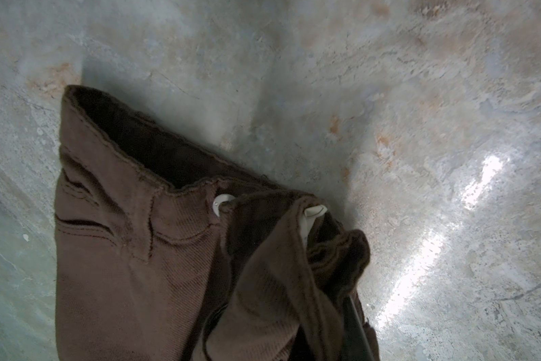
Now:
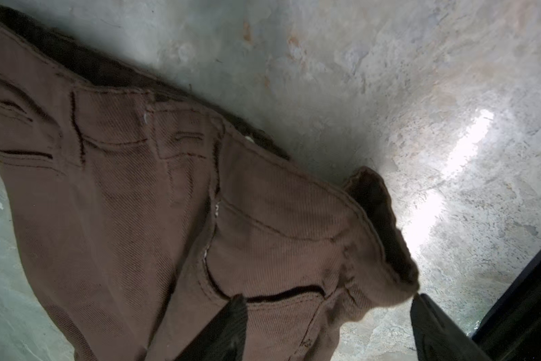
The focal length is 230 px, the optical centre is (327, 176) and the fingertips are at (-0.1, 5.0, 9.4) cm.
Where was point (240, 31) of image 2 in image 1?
[327, 123]
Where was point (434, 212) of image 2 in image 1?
[506, 322]
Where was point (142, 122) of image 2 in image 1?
[210, 209]
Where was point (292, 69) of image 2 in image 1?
[377, 166]
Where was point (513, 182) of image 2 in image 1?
out of view
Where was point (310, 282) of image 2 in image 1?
out of view
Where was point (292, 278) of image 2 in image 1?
out of view
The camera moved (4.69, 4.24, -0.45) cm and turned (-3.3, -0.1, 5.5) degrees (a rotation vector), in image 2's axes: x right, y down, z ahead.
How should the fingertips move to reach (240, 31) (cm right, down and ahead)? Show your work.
Match in image 1: (327, 123)
Lens distortion: small
Corrected for the turn = (327, 123) rotated by (3.3, 0.1, -5.5) degrees = (322, 109)
Shift in x = 322 - 240 = 82 px
Pixels from centre = 322 - 327 = -5 px
Depth = (focal length × move right - pixels from centre × move ahead) / shift = (230 × 4.69 - (-5) × (-0.45)) / 82 = (1078.7 - 2.25) / 82 = 1076.45 / 82 = 13.1 cm
Right of the camera ≈ -5.0 cm
Down from the camera ≈ -7.7 cm
From the fingertips = (right, down, depth) - fingertips = (-5.0, -7.7, 13.1) - (-0.1, 5.0, 9.4) = (-4.9, -12.7, 3.7) cm
Between the fingers? no
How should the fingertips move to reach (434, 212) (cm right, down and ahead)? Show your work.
Match in image 1: (506, 322)
Lens distortion: small
Corrected for the turn = (506, 322) rotated by (3.3, 0.1, -5.5) degrees = (513, 287)
Shift in x = 513 - 434 = 79 px
Pixels from centre = 513 - 327 = 186 px
Depth = (focal length × move right - pixels from centre × move ahead) / shift = (230 × 4.69 - 186 × (-0.45)) / 79 = (1078.7 - (-83.7)) / 79 = 1162.4 / 79 = 14.7 cm
Right of the camera = (x - centre x) × depth / focal length = (434 - 327) × 14.7 / 230 = 6.8 cm
Down from the camera = (y - centre y) × depth / focal length = (212 - 176) × 14.7 / 230 = 2.3 cm
From the fingertips = (right, down, depth) - fingertips = (6.8, 2.3, 14.7) - (-0.1, 5.0, 9.4) = (6.9, -2.7, 5.3) cm
Between the fingers? no
